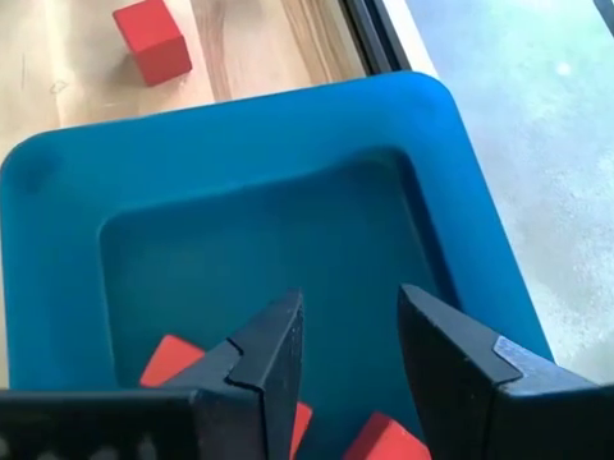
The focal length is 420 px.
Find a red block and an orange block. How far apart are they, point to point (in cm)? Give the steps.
Red block: pixel (149, 30), depth ~ 22.3 cm
Orange block: pixel (177, 353), depth ~ 18.7 cm
Gap across the image ~ 16.7 cm
Depth gap = 22.3 - 18.7 = 3.6 cm
Distance = sqrt(gap across the image**2 + depth gap**2) = sqrt(16.7**2 + 3.6**2) = 17.1 cm
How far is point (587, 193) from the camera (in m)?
1.251
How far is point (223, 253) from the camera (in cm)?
22.2
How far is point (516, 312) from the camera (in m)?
0.170
